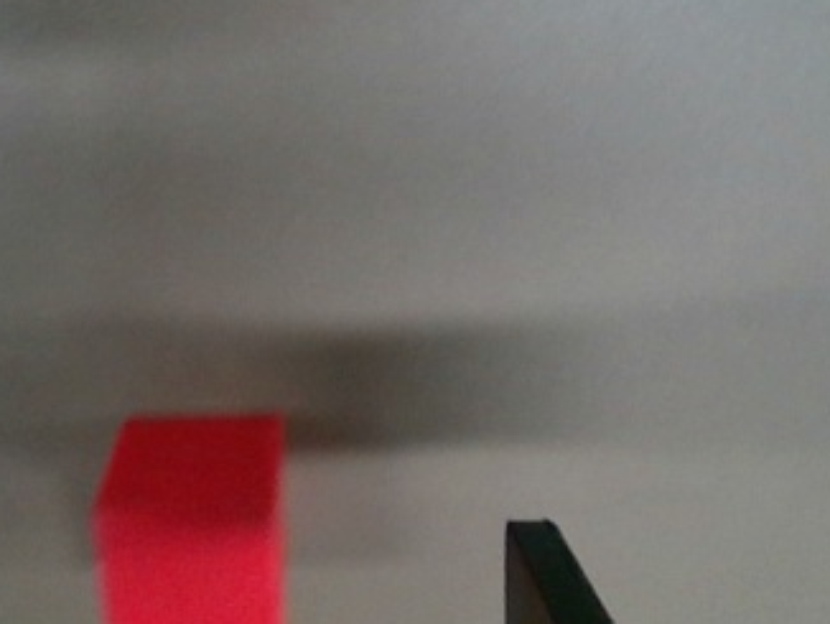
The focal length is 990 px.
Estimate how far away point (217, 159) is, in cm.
19.6
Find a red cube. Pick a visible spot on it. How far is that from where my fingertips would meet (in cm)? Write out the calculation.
Where the fingertips would meet: at (216, 541), depth ≈ 16.4 cm
Red cube: at (187, 510), depth ≈ 18.7 cm
Ahead = object depth - fingertip depth = 18.7 - 16.4 = 2.3 cm
Right of the fingertips ≈ -0.7 cm
Down from the fingertips ≈ 0.3 cm
Distance = √(ahead² + right² + down²) = √(2.3² + (-0.7)² + 0.3²) = 2.4 cm
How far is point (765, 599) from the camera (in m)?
0.224
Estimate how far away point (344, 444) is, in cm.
21.5
